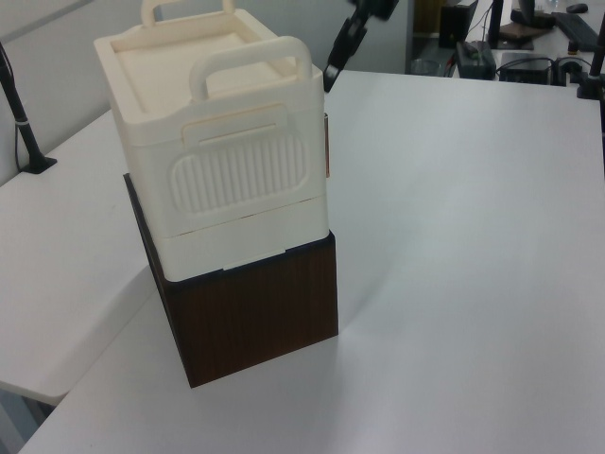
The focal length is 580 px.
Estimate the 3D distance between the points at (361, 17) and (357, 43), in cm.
4.0
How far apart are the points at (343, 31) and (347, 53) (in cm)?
3.4
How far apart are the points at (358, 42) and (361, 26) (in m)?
0.030
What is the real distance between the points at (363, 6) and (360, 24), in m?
0.025
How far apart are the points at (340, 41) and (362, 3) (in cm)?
6.0
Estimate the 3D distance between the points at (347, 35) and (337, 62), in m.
0.054
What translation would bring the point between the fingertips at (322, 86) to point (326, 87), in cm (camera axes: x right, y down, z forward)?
0.6, 0.3, -0.7
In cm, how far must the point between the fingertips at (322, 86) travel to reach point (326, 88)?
1.0
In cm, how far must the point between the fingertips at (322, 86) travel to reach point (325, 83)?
1.5
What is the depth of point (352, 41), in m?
0.810
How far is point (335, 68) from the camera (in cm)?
86.4
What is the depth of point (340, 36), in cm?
81.1
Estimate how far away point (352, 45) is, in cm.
81.6
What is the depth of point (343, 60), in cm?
83.9
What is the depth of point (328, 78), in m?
0.869
